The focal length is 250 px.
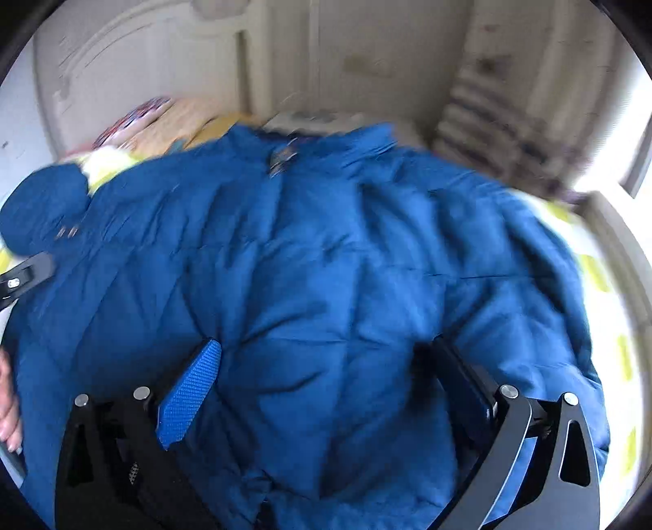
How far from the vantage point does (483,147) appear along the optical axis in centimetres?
50.8

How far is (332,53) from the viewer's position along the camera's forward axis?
624 millimetres

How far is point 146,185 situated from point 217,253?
5.64 inches

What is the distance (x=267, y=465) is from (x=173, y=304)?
0.296 ft

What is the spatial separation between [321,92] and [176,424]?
964 millimetres

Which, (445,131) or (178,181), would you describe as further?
(445,131)

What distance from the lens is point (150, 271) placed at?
0.398 feet

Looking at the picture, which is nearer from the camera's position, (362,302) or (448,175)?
(362,302)

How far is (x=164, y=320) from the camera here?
10.7 cm

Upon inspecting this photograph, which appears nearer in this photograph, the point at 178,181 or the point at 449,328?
the point at 449,328

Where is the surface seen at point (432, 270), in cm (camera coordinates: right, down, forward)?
(5.6, 0.1, 12.6)

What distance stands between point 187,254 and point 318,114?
2.683 feet

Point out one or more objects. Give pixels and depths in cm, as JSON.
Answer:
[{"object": "coat", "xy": [326, 265], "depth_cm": 12.2}]

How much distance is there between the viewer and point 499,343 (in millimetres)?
96

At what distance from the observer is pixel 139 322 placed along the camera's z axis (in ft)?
0.34

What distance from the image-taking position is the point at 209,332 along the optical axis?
0.11 m

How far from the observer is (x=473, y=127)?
0.50m

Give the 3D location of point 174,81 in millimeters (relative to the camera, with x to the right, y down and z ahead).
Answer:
(-617, -753, 650)
